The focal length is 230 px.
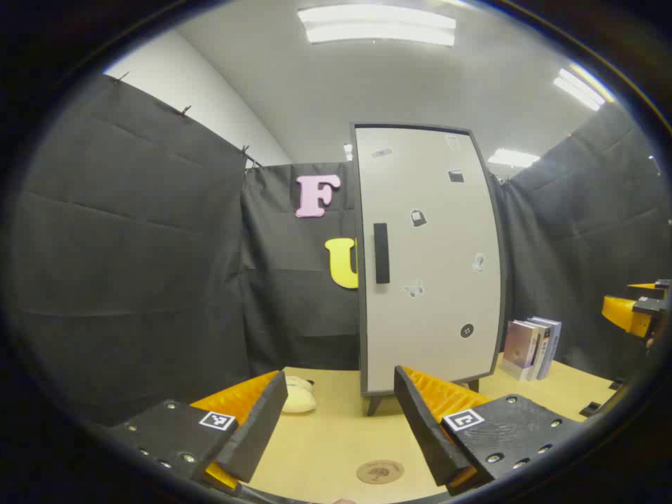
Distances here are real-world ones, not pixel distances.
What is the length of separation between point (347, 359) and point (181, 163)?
4.891 ft

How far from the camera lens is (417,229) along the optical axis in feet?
1.61

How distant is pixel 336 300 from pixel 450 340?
886mm

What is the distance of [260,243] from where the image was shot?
4.390 feet

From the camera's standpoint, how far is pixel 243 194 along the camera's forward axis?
138.1 cm

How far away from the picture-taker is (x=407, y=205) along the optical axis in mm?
503

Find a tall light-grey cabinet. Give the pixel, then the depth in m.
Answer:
[430,258], 0.480 m

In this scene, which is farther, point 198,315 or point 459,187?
point 198,315

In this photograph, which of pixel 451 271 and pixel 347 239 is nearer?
pixel 451 271

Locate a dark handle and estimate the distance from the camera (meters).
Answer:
(381,253), 0.489 meters

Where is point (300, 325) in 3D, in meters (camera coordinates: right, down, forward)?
(-0.211, 0.489, 1.247)

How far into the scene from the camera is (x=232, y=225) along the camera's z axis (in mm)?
1235

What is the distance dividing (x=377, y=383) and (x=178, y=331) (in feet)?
2.60

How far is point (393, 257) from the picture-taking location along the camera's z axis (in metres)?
0.49

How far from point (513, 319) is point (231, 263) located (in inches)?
66.40

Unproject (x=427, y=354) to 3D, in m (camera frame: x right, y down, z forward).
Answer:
(0.215, 0.276, 0.448)

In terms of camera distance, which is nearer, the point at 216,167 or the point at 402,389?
the point at 402,389

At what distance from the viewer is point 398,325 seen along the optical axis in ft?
1.56

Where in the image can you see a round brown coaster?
[379, 471]

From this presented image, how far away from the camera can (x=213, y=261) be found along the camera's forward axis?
103.9 centimetres
